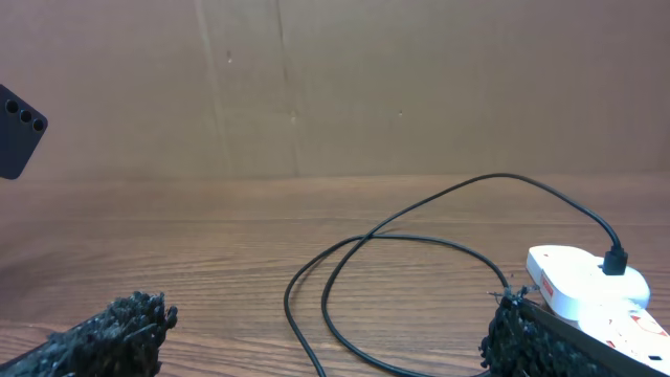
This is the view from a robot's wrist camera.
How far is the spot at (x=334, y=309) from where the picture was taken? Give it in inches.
13.6 in
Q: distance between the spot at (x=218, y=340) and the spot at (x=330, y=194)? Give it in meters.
0.313 m
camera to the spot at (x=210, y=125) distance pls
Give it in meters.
0.648 m
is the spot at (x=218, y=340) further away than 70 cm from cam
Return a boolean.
False
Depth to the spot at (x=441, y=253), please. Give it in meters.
0.410 m
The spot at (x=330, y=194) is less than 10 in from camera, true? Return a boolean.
False
